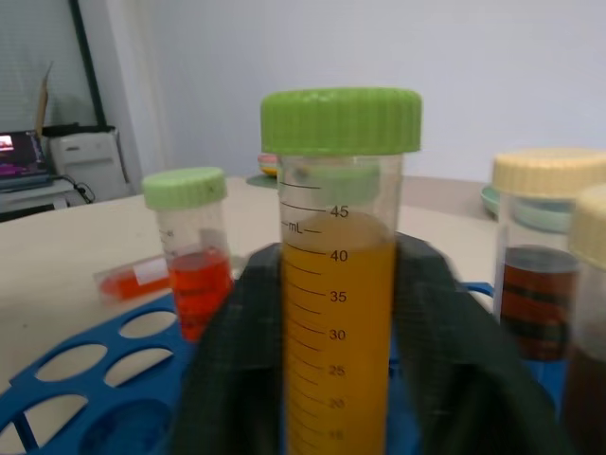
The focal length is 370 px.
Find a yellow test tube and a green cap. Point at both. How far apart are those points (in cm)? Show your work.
Yellow test tube: at (339, 141), depth ~ 7.0 cm
Green cap: at (323, 122), depth ~ 6.9 cm
Offset in the image plane ~ 0.5 cm
Depth offset = 7.0 - 6.9 = 0.1 cm
Straight-line distance = sqrt(offset in the image plane**2 + depth offset**2) = sqrt(0.5**2 + 0.1**2) = 0.5 cm
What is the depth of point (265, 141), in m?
0.078
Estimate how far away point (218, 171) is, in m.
0.164
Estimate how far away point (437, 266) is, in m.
0.077
